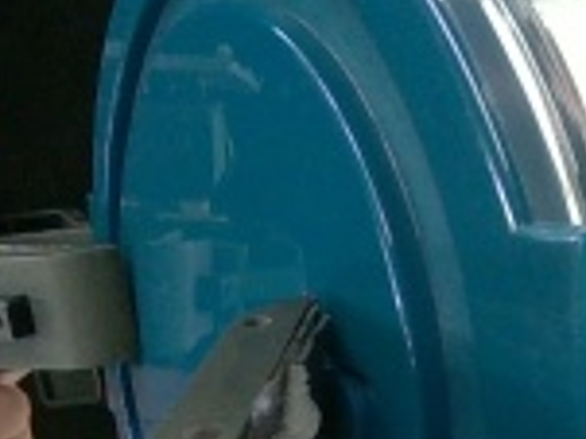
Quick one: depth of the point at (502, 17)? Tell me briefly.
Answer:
7.6 cm or so.
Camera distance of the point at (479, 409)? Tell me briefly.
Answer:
Close to 7.4 cm.
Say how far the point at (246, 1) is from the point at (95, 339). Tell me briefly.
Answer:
Best guess: 9.3 cm.
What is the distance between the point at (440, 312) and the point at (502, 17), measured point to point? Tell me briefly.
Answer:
That's roughly 2.7 cm.
